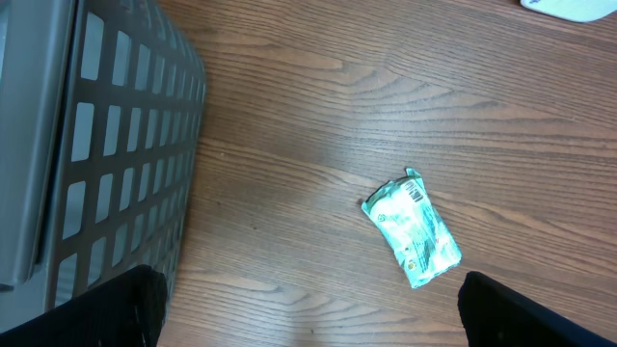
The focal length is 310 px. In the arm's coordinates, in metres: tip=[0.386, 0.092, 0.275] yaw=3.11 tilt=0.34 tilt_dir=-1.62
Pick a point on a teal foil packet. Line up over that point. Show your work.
Teal foil packet: pixel (397, 207)
Where the gripper would land: (308, 174)
Error right in the picture ≈ 0.102 m
Error up in the picture ≈ -0.034 m
Picture right, in the arm's axes = (cos(yaw), sin(yaw)) = (cos(3.11), sin(3.11)) = (-1.000, 0.032)
Picture up, in the arm's axes = (-sin(yaw), cos(yaw)) = (-0.032, -1.000)
Move = error right · picture right + error up · picture up = 0.102 · (-1.000, 0.032) + (-0.034) · (-0.032, -1.000) = (-0.101, 0.037) m
New position = tip + move = (0.386, 0.092) + (-0.101, 0.037) = (0.285, 0.129) m
Distance to move = √((-0.101)² + 0.037²) = 0.108 m
Already lined up (within 0.02 m)? 0.108 ≥ 0.02, so no
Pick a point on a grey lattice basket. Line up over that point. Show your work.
Grey lattice basket: pixel (133, 91)
Where the gripper would land: (308, 174)
Error right in the picture ≈ -0.097 m
Error up in the picture ≈ 0.069 m
Picture right, in the arm's axes = (cos(yaw), sin(yaw)) = (cos(3.11), sin(3.11)) = (-1.000, 0.032)
Picture up, in the arm's axes = (-sin(yaw), cos(yaw)) = (-0.032, -1.000)
Move = error right · picture right + error up · picture up = -0.097 · (-1.000, 0.032) + 0.069 · (-0.032, -1.000) = (0.095, -0.072) m
New position = tip + move = (0.386, 0.092) + (0.095, -0.072) = (0.481, 0.020) m
Distance to move = √(0.095² + (-0.072)²) = 0.119 m
Already lined up (within 0.02 m)? 0.119 ≥ 0.02, so no
